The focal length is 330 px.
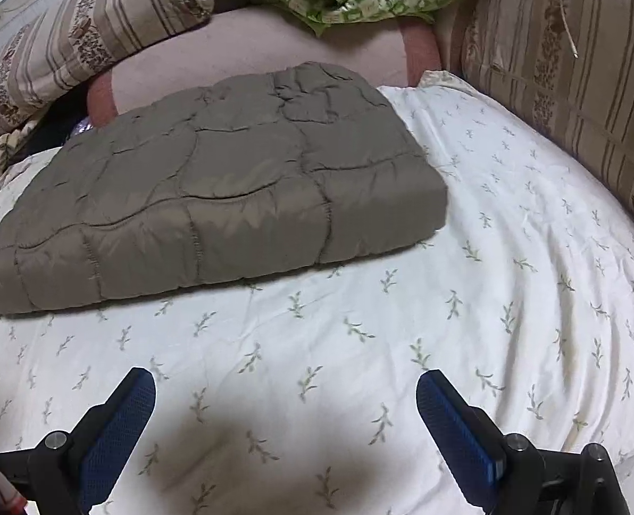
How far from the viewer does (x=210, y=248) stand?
23.3 centimetres

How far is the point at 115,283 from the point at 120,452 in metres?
0.204

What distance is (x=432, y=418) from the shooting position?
0.309 ft

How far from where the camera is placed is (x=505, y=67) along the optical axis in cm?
48.2

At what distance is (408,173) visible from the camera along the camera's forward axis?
0.785ft

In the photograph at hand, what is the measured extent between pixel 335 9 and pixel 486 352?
59.9 centimetres

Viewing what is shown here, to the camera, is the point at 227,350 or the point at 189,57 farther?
the point at 189,57

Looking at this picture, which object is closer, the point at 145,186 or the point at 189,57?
the point at 145,186

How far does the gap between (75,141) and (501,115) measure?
694mm

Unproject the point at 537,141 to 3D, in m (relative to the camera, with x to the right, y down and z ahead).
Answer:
(0.361, -0.191, 0.419)

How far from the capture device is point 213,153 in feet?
0.828

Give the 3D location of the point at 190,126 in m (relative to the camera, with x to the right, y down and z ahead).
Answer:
(-0.118, -0.128, 0.280)

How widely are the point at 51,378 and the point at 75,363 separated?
3.4cm

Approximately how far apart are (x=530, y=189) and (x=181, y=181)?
37.9 cm

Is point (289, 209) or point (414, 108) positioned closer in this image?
point (289, 209)

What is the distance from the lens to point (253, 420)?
0.193 meters

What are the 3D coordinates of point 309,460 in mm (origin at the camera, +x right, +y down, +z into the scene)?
(-2, 123, 172)

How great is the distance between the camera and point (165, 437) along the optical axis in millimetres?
183

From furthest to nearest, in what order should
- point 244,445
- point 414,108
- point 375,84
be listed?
1. point 375,84
2. point 414,108
3. point 244,445

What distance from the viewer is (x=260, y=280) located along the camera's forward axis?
28.0 cm

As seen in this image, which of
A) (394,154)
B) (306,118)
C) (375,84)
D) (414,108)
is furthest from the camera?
(375,84)

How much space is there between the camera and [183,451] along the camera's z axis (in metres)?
0.176

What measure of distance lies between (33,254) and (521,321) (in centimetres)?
39.8
